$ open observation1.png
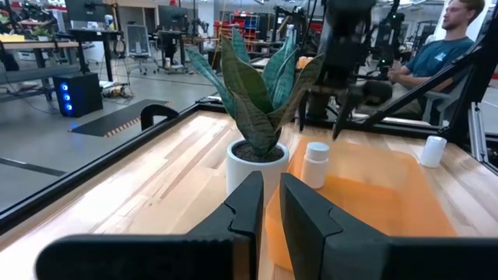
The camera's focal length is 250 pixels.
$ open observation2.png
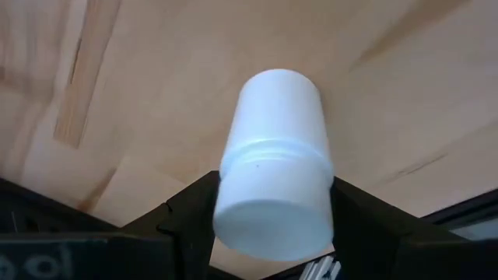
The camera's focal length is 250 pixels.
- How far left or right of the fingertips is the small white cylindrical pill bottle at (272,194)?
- Roughly 0.4 cm to the left.
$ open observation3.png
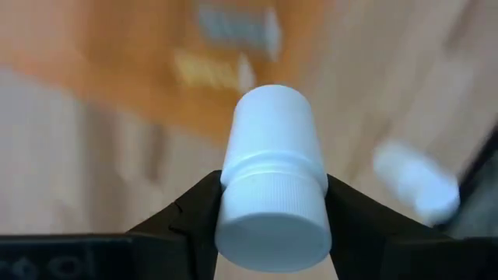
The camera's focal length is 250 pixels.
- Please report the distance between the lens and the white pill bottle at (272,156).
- The white pill bottle at (272,156) sits about 8.5 cm away.
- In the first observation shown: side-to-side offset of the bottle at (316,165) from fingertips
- I'd say 9.4 cm to the right.
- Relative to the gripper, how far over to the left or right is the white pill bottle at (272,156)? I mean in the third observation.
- About 0.3 cm to the left.
